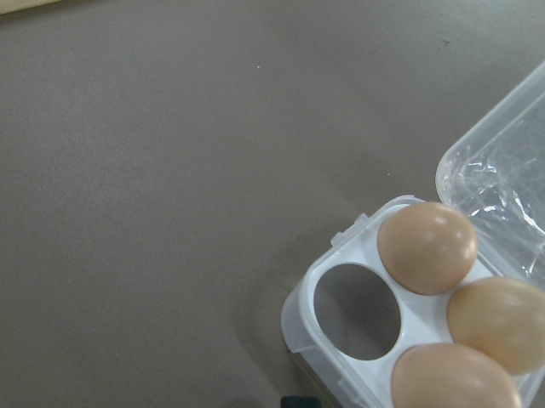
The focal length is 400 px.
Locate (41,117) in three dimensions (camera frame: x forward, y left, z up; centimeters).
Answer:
(20.7, 12.1, 4.6)

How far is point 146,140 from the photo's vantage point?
0.219 m

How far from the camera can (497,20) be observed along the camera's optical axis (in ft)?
1.418

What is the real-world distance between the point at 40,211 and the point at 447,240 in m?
0.181

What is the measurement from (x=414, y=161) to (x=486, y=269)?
103 millimetres

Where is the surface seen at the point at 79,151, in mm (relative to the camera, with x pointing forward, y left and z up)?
(204, 99, 28)

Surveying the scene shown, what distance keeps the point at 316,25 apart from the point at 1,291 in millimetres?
286

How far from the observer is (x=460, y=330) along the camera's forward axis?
171mm

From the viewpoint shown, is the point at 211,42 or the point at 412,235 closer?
the point at 412,235

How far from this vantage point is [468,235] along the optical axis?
0.169 meters

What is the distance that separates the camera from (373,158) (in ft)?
0.868

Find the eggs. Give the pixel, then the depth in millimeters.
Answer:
(427, 246), 167 millimeters

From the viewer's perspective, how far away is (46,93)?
0.706ft

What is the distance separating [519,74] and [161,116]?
35.0cm

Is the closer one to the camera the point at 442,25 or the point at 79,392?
the point at 79,392

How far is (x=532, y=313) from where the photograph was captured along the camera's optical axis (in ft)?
0.520

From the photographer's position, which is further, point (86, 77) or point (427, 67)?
point (427, 67)

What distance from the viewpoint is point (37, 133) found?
0.201m
